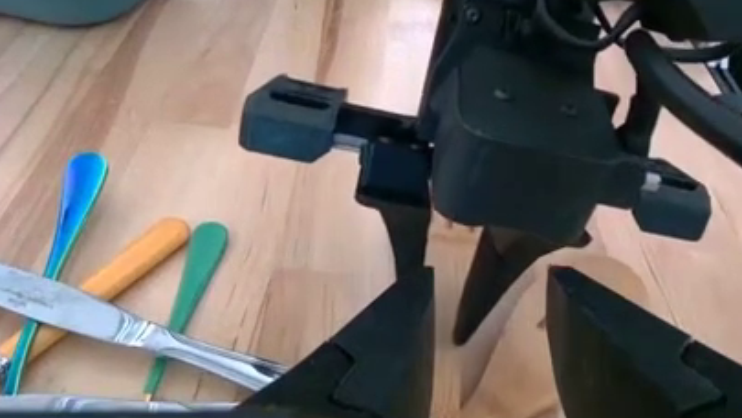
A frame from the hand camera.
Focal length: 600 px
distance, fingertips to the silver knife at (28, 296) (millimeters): 234
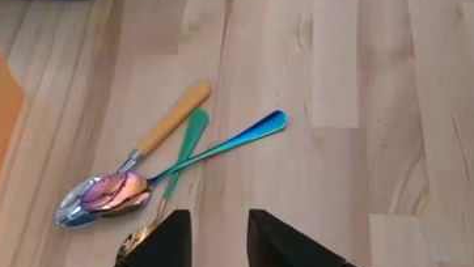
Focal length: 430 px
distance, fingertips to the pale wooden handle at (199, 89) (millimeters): 328
